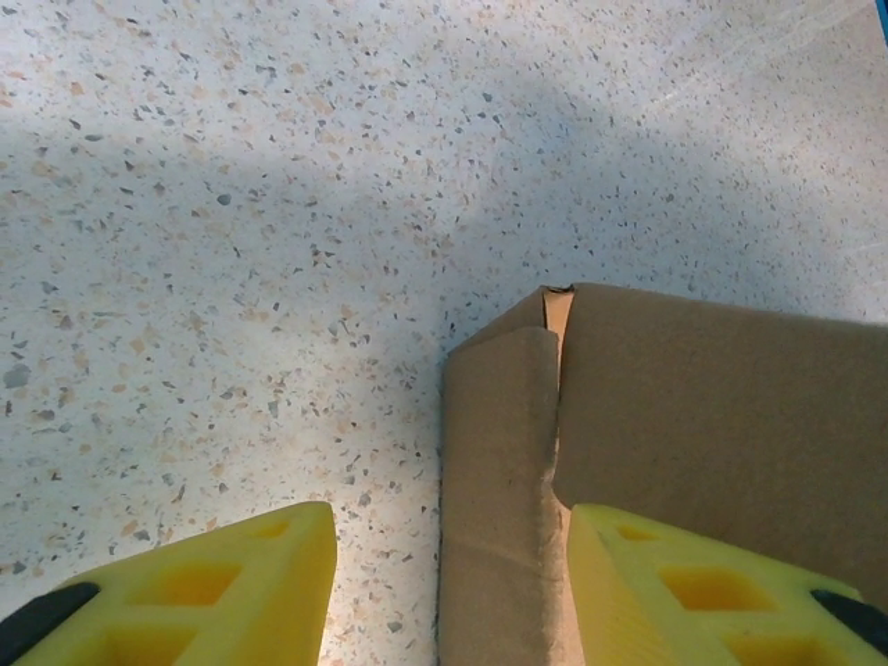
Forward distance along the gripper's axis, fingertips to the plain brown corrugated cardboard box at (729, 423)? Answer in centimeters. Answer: 0.7 centimeters forward.
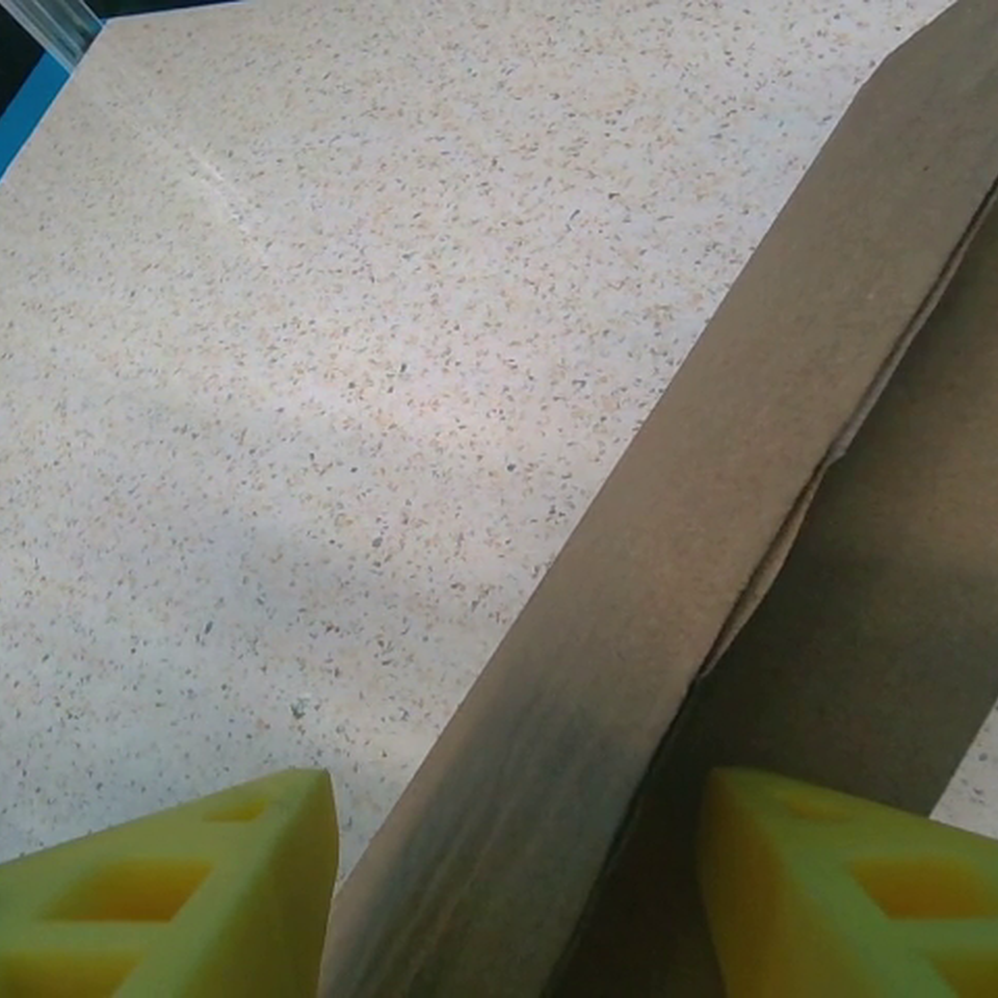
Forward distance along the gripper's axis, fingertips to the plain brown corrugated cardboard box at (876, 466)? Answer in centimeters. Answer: 2.3 centimeters forward.
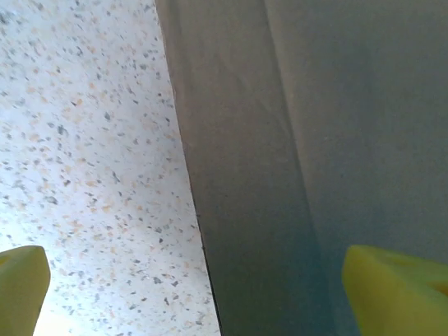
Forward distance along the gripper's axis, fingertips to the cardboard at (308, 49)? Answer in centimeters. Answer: 11.4 centimeters forward.
